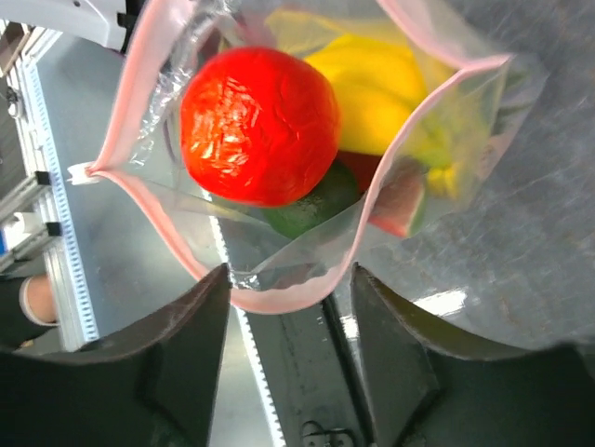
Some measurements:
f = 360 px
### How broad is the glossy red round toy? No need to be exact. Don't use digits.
Three inches.

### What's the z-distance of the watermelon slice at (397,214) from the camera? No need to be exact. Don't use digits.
Eight inches.

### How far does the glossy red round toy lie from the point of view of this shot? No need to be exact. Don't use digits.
Six inches.

